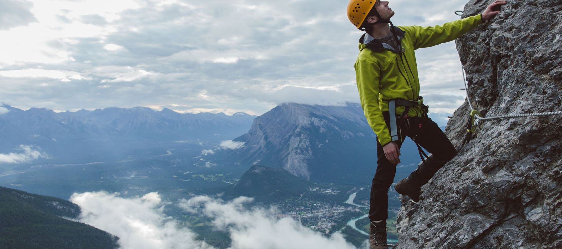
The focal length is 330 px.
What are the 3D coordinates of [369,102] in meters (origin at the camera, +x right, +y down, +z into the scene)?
(1.57, -0.37, 5.51)

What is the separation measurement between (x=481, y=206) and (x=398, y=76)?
8.39ft

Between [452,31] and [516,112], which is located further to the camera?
[452,31]

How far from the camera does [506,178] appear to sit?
5.05 m

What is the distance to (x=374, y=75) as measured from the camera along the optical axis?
5550 mm

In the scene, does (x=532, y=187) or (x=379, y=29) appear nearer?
(x=532, y=187)

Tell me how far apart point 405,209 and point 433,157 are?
294cm

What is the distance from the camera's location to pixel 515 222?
497 cm

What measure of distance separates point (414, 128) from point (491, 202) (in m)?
1.70

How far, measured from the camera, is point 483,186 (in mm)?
5274

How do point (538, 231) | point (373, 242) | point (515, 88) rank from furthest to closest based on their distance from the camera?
point (373, 242) → point (515, 88) → point (538, 231)

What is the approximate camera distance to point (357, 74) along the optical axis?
5825 mm

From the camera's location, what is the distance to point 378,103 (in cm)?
571

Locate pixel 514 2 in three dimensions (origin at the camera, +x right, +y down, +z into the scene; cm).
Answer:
(436, -224, 584)

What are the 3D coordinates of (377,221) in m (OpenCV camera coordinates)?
(1.99, 1.91, 6.45)

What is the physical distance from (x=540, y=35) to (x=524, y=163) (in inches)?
84.0

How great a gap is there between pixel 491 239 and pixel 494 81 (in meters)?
3.46

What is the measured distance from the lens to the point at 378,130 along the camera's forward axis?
5.48 m

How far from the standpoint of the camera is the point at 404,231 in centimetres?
732

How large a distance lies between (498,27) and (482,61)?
1127mm

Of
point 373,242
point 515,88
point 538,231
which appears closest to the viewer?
point 538,231

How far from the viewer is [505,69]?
20.0 ft

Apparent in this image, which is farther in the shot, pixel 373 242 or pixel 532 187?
pixel 373 242
